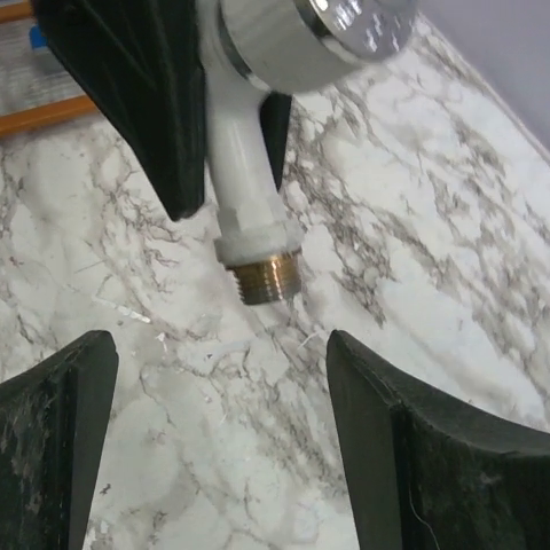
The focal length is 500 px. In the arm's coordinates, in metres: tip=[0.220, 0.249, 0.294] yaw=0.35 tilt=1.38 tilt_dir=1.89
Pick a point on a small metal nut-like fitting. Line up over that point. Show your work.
Small metal nut-like fitting: at (268, 277)
Where the gripper would land: (181, 473)
Gap right in the image ~ 0.012 m
Gap up in the image ~ 0.013 m
Image right, in the arm's axes = (cos(yaw), sin(yaw)) = (cos(0.35), sin(0.35)) = (0.939, 0.343)
Image up, in the arm's axes = (-sin(yaw), cos(yaw)) = (-0.343, 0.939)
Move = gap right * image right + gap up * image up = 0.012 * (0.939, 0.343) + 0.013 * (-0.343, 0.939) = (0.007, 0.016) m
Target = tip + move = (0.220, 0.249) + (0.007, 0.016) = (0.227, 0.265) m
Length of the move = sqrt(0.007**2 + 0.016**2) = 0.017 m
Lined up before the move (within 0.02 m)? 0.017 < 0.02, so yes
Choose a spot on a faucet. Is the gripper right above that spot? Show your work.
Faucet: at (275, 48)
Where the gripper would land: (181, 473)
Gap right in the image ~ 0.004 m
Gap up in the image ~ 0.040 m
Image right, in the arm's axes = (cos(yaw), sin(yaw)) = (cos(0.35), sin(0.35)) = (0.939, 0.343)
Image up, in the arm's axes = (-sin(yaw), cos(yaw)) = (-0.343, 0.939)
Move = gap right * image right + gap up * image up = 0.004 * (0.939, 0.343) + 0.040 * (-0.343, 0.939) = (-0.010, 0.039) m
Target = tip + move = (0.220, 0.249) + (-0.010, 0.039) = (0.210, 0.288) m
Length of the move = sqrt((-0.010)**2 + 0.039**2) = 0.040 m
Lined up (within 0.02 m)? 0.040 >= 0.02, so no
